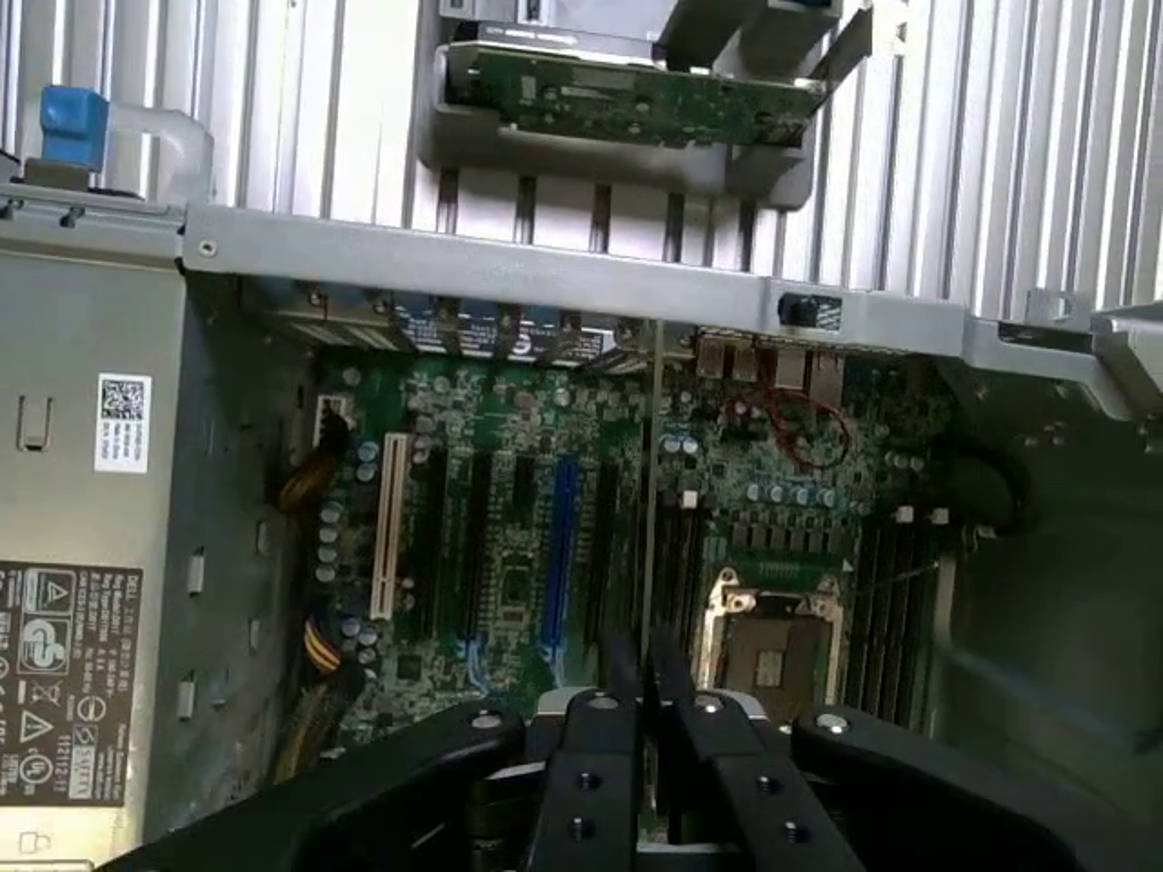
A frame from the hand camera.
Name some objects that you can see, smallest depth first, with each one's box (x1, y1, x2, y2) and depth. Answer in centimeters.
1. blue plastic part: [40, 85, 109, 173]; 18.5 cm
2. open metal computer case: [0, 0, 1163, 870]; 34.2 cm
3. green motherboard: [307, 340, 950, 747]; 34.2 cm
4. blue plastic part: [540, 456, 580, 654]; 34.7 cm

